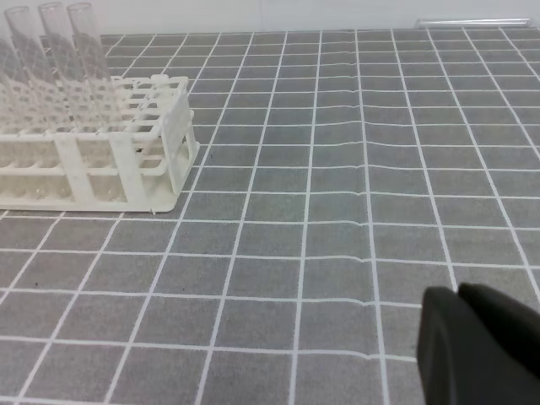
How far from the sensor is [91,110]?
37.6 cm

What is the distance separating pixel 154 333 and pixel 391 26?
1.955 feet

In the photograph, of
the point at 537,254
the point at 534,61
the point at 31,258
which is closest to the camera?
the point at 537,254

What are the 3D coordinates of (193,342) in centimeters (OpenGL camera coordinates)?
(-3.8, -7.2, -29.4)

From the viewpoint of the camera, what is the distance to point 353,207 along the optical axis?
0.388m

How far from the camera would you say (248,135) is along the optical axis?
1.610 feet

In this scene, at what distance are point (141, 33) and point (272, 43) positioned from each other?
20.4 cm

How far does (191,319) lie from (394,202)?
181mm

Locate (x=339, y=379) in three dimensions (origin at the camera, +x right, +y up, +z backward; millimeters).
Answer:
(41, -85, -268)

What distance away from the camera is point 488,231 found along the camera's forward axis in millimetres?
358

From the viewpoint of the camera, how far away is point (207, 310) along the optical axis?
31.2 centimetres

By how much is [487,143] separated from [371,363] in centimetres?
27.0

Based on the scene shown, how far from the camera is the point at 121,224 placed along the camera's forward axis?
15.28 inches

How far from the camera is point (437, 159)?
17.27 inches

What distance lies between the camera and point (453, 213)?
1.235ft

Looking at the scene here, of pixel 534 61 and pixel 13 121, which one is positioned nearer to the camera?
pixel 13 121

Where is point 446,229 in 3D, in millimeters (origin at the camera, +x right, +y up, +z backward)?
(131, -9, -362)

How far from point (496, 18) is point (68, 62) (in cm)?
60.6

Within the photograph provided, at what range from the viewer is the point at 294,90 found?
1.866ft

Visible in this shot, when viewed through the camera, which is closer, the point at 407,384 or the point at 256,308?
the point at 407,384

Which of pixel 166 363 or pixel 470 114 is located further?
pixel 470 114

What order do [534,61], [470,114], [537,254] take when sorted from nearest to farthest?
[537,254] → [470,114] → [534,61]

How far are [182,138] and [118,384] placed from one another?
208mm
